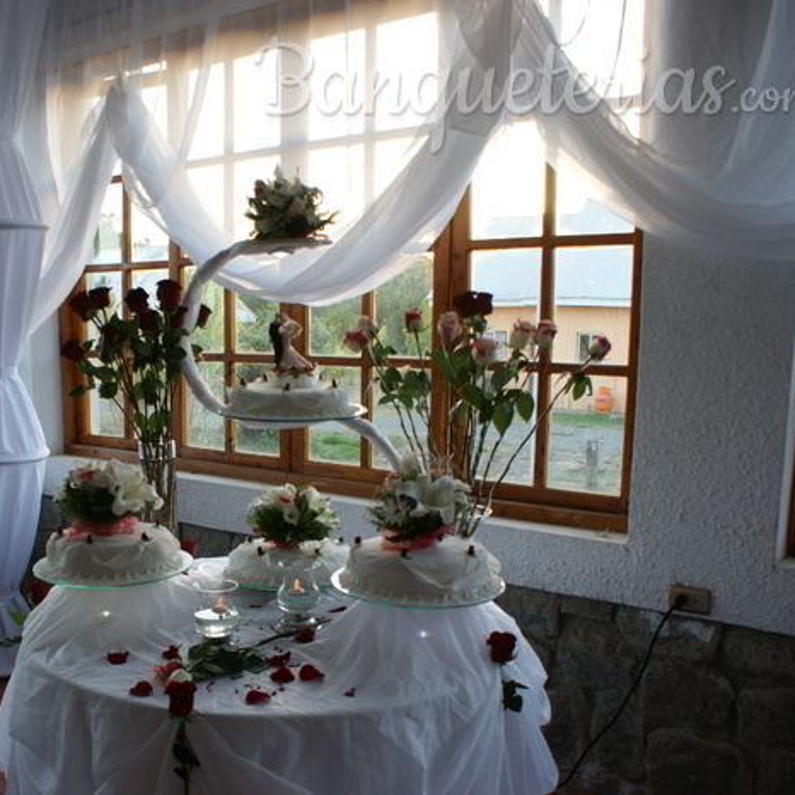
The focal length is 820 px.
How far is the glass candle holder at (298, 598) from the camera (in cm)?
188.2
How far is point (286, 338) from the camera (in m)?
1.996
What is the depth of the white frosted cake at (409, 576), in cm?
166.1
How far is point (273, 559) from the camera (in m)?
2.057
